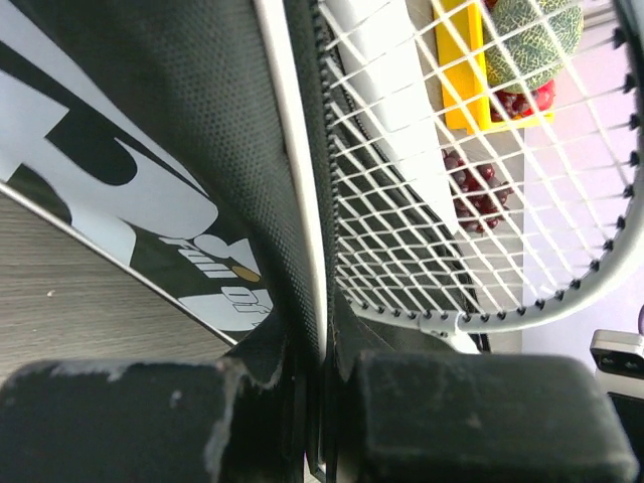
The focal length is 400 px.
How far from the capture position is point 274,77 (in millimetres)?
85

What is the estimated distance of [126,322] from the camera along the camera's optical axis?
0.730 feet

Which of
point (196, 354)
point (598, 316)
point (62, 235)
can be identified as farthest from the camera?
point (598, 316)

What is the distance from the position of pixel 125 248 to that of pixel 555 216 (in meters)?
0.845

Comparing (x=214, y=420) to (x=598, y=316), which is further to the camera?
(x=598, y=316)

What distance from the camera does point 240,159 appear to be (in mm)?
85

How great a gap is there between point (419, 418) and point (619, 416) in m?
0.432

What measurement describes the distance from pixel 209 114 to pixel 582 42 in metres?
0.973

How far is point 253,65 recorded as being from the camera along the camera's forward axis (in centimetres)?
8.1

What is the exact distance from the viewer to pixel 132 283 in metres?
0.225

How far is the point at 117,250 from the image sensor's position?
0.220 meters

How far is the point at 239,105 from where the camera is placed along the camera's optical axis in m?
0.081

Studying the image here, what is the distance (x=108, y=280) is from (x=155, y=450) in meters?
0.208

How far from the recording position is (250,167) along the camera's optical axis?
8.6 centimetres

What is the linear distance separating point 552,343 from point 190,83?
0.927m

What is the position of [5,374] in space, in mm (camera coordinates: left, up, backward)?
(148, -61, -182)

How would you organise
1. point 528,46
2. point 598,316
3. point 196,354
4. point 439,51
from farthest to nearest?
point 598,316 → point 439,51 → point 528,46 → point 196,354

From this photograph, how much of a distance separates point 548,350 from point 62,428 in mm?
954

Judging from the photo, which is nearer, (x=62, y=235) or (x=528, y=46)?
(x=62, y=235)

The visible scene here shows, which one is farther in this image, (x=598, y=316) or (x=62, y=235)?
(x=598, y=316)

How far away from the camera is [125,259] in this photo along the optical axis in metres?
0.223

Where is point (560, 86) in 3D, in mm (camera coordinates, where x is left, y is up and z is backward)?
(-497, 329, -816)

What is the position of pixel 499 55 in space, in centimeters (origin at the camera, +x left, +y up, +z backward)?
(-20.7, 22.0, -45.8)
